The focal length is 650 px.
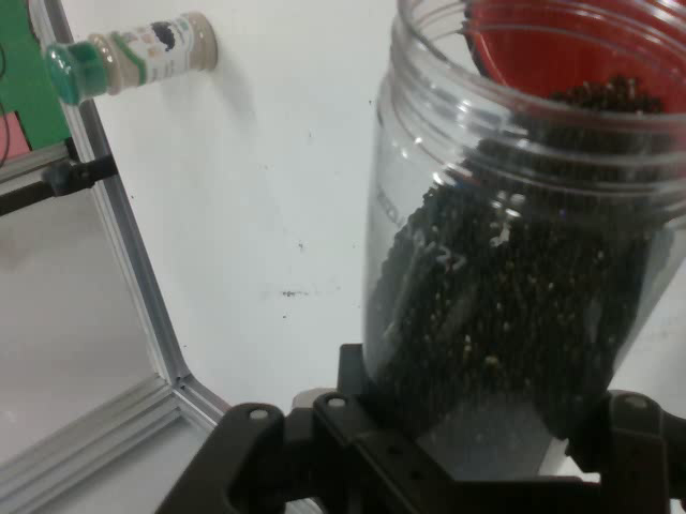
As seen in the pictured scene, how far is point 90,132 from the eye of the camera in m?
0.853

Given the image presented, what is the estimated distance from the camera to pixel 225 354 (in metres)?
0.688

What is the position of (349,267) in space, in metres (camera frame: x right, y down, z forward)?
(0.005, 0.007, 0.438)

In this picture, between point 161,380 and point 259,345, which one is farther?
point 161,380

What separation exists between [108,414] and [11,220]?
1083mm

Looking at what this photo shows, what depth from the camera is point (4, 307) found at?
4.778ft

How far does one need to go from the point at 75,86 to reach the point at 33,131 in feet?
7.443

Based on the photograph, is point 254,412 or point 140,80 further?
point 140,80

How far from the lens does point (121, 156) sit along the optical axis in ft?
2.172

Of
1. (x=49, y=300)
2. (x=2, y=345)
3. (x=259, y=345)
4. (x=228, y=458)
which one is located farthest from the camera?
(x=49, y=300)

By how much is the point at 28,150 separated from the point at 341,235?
7.664ft

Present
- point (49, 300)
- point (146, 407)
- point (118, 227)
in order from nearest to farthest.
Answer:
1. point (118, 227)
2. point (146, 407)
3. point (49, 300)

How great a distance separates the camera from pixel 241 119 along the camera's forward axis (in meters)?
0.460

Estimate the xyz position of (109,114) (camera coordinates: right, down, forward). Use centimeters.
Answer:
(-22.7, -13.9, 63.5)

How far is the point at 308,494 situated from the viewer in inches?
5.29

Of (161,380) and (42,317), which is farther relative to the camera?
(42,317)

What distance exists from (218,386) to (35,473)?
372 mm

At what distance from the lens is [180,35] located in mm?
427

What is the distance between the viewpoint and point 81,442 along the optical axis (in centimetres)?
97.4

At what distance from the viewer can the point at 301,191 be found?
44.2 cm

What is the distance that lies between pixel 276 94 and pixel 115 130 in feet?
0.960

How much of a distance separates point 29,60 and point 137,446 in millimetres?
1791

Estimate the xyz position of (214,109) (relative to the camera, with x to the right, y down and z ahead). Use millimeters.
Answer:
(-95, -109, 482)
